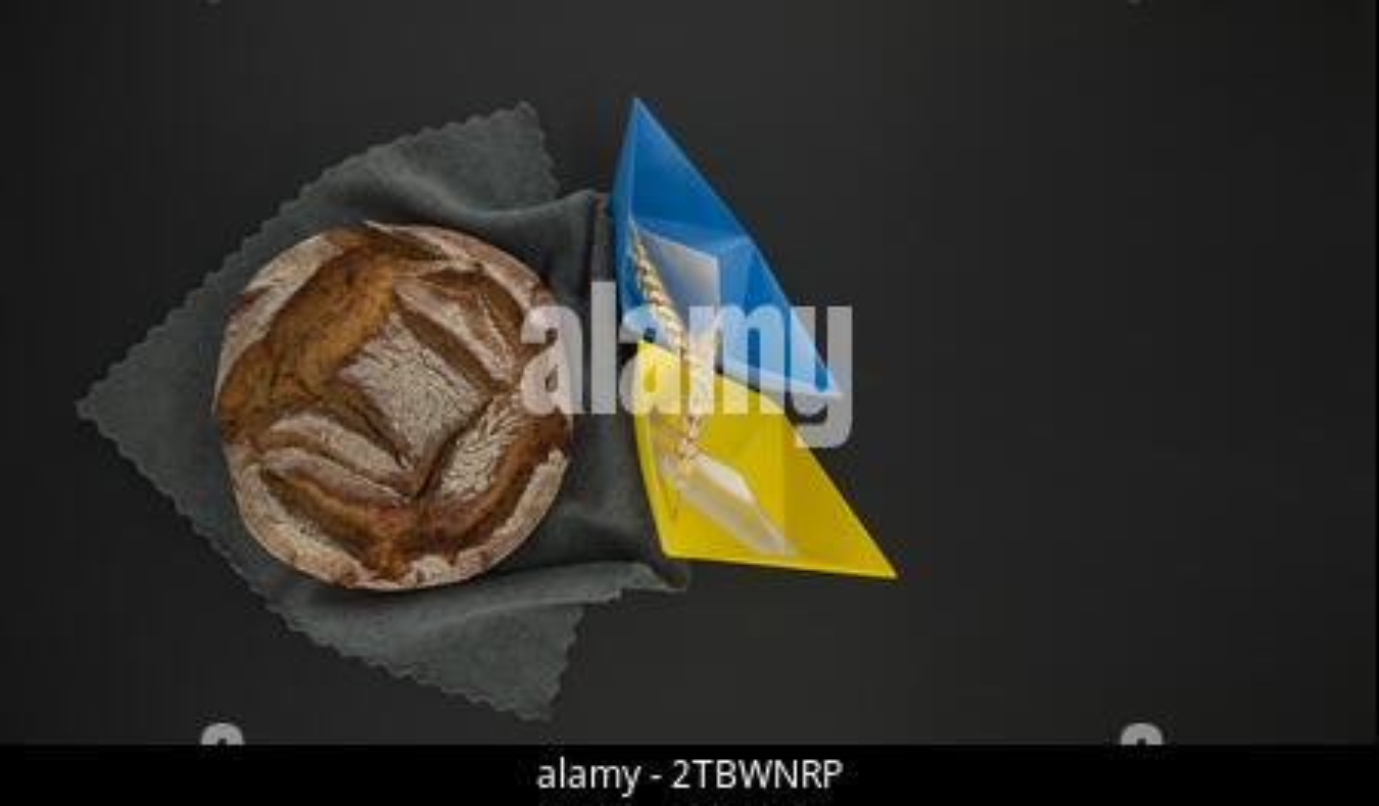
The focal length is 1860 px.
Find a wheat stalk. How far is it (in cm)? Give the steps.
Pixel: (684, 350)
Edge pixels: (635, 225), (687, 479)
Apparent size = sqrt((687 - 635)**2 + (479 - 225)**2) = 259 px
Physical size ~ 15.0 cm
Distance = focal length * physical size / apparent size = 1860 * 15.0 / 259 = 107.7 cm
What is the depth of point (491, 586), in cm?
109.9
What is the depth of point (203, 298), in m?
1.108
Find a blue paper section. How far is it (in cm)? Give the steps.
Pixel: (703, 240)
Edge pixels: (623, 136), (807, 393)
Apparent size = sqrt((807 - 623)**2 + (393 - 136)**2) = 316 px
Physical size ~ 18.7 cm
Distance = focal length * physical size / apparent size = 1860 * 18.7 / 316 = 110.1 cm
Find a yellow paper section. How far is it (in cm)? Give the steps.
Pixel: (743, 482)
Edge pixels: (632, 393), (893, 577)
Apparent size = sqrt((893 - 632)**2 + (577 - 393)**2) = 319 px
Physical size ~ 19.0 cm
Distance = focal length * physical size / apparent size = 1860 * 19.0 / 319 = 110.8 cm
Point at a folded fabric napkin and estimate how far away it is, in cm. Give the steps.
Pixel: (599, 479)
Edge pixels: (329, 173), (519, 712)
Apparent size = sqrt((519 - 329)**2 + (712 - 173)**2) = 572 px
Physical size ~ 34.1 cm
Distance = focal length * physical size / apparent size = 1860 * 34.1 / 572 = 110.9 cm
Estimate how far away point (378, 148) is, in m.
1.114
